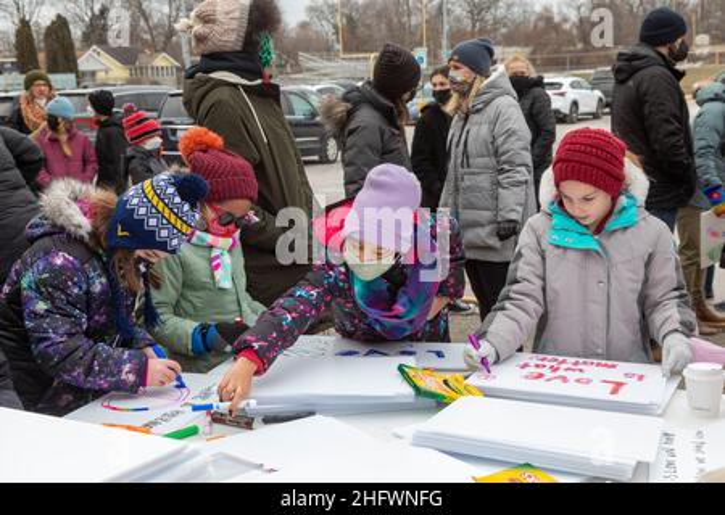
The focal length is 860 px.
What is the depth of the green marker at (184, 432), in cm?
177.4
